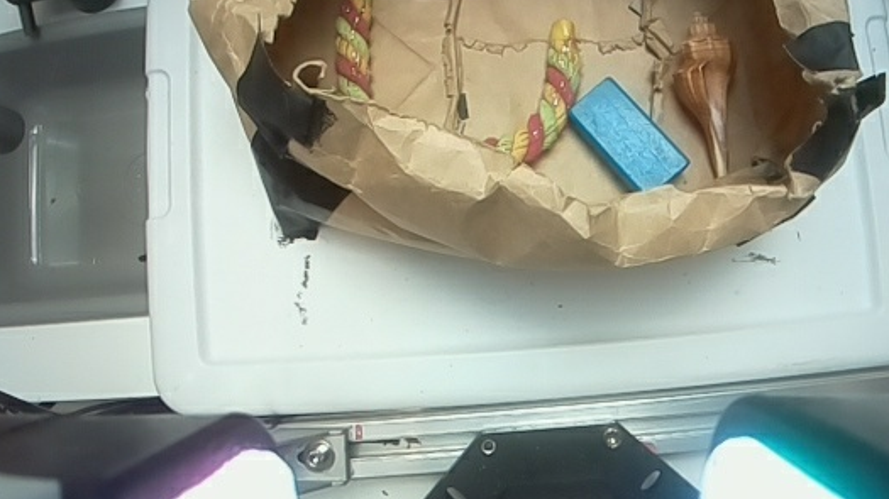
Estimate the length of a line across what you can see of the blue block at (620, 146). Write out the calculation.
Real size: about 3.1 cm
Opposite edges: (604, 161), (650, 119)
Size in pixels = sqrt((650 - 604)^2 + (161 - 119)^2) = 62 px
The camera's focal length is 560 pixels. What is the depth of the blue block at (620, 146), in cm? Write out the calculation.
Distance = focal length * real size / size in pixels = 560 * 3.1 / 62 = 28.0 cm
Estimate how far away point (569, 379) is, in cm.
29.3
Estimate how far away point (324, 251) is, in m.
0.302
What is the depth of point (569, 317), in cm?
29.7
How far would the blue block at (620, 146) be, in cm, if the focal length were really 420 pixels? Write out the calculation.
Distance = focal length * real size / size in pixels = 420 * 3.1 / 62 = 21.0 cm
